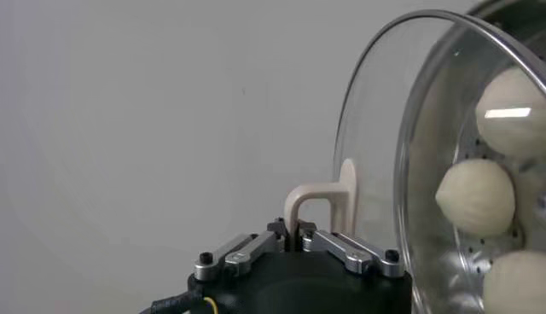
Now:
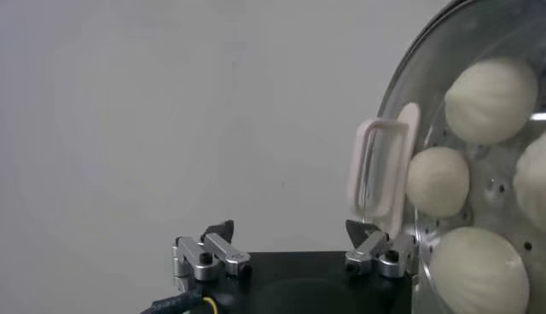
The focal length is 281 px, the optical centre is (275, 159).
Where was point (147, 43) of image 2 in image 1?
[161, 79]
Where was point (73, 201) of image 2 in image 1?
[106, 240]
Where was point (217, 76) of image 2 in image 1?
[232, 103]
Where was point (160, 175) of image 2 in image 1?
[186, 206]
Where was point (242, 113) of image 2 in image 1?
[260, 136]
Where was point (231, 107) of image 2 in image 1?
[249, 132]
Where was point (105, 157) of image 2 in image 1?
[132, 194]
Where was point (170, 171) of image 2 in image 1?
[195, 201]
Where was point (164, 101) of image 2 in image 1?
[182, 134]
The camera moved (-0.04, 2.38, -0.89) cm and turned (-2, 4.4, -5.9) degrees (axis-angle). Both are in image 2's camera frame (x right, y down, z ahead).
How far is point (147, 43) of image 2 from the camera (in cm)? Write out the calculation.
Same point in image 1: (161, 79)
Lens distortion: small
With the camera's turn undone = (161, 79) rotated by (2, -4.4, 5.9) degrees = (143, 52)
Disparity in y = 52 - 43 = 9 px, too small to triangulate
Estimated depth ≈ 55.4 cm
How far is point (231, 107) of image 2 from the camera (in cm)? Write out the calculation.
Same point in image 1: (249, 132)
Lens distortion: small
With the camera's turn undone = (249, 132) rotated by (2, -4.4, 5.9) degrees = (230, 118)
Disparity in y = 118 - 107 = 11 px
Pixels from centre = 118 - 159 = -41 px
Depth = (focal length * move down - pixels from centre * move ahead) / disparity = (281 * 2.38 - (-41) * (-0.89)) / 11 = (668.78 - 36.49) / 11 = 632.29 / 11 = 57.5 cm
